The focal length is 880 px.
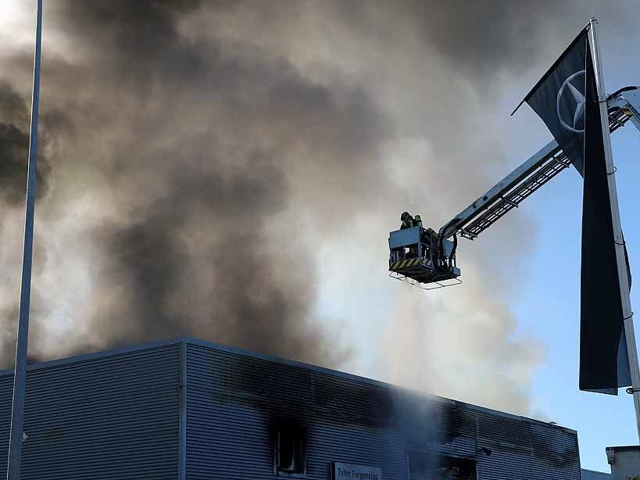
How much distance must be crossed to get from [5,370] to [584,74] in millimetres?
17431

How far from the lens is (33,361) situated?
129 feet

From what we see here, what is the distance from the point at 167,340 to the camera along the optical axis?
21805 mm

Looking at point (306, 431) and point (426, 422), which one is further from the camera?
point (426, 422)

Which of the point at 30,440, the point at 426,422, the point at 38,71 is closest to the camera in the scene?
the point at 38,71

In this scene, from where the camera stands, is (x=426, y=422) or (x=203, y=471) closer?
(x=203, y=471)

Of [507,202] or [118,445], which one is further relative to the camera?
[507,202]

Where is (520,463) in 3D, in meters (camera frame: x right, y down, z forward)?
(7.56, 8.46, 33.78)

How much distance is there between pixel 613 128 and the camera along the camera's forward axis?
22301 mm

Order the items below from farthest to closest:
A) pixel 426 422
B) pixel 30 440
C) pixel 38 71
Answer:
1. pixel 426 422
2. pixel 30 440
3. pixel 38 71

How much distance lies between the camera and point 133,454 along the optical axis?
21.4 metres

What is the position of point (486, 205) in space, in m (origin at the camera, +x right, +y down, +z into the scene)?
(4.95, -1.01, 26.79)

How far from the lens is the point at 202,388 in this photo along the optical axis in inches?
857

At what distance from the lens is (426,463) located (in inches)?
1124

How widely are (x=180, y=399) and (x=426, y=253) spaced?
894 centimetres

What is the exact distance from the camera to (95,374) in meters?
23.0

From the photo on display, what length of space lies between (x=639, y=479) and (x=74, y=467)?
1547 centimetres

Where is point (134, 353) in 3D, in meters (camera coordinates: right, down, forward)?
(-4.77, 2.93, 22.50)

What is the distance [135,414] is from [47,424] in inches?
127

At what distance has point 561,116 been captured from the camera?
17.2m

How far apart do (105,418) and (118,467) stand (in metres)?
1.43

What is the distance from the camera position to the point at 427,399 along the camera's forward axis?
29312 millimetres

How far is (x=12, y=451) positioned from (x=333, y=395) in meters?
11.2
